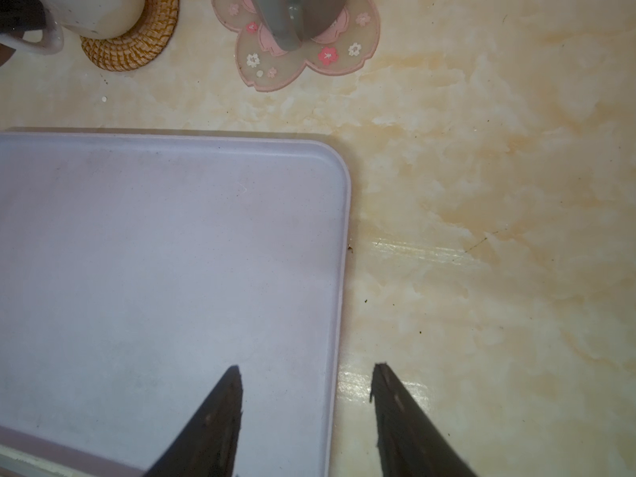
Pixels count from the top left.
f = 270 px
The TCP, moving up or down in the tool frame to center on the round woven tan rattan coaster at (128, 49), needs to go 0.11 metres up.
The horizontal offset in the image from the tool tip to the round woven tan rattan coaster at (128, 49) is 0.16 metres left.
